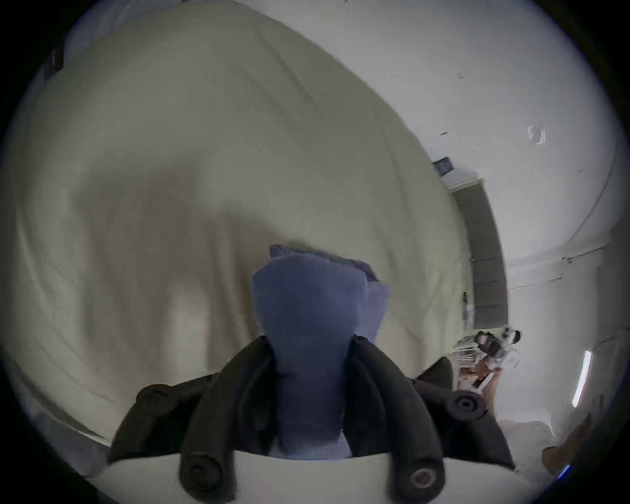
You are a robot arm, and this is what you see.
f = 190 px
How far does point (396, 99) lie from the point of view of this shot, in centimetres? 71.5
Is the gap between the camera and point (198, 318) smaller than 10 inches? Yes.
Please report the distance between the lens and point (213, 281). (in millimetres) 137
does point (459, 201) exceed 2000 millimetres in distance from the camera No.
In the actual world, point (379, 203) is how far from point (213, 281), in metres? 0.297
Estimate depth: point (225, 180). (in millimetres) 156
